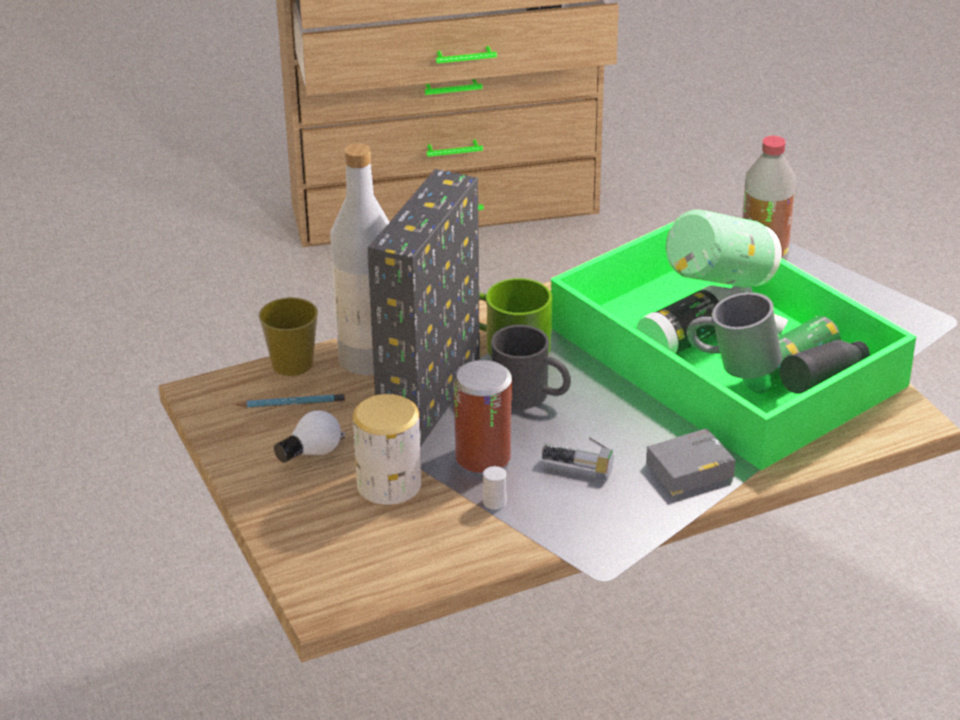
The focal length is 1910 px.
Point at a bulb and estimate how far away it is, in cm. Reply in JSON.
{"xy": [310, 437], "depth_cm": 223.1}
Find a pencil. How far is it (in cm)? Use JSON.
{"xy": [292, 401], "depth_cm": 234.1}
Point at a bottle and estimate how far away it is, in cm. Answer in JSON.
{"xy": [820, 364], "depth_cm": 227.3}
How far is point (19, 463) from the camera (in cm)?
327.7
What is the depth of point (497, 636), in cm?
292.4
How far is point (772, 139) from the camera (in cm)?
251.0
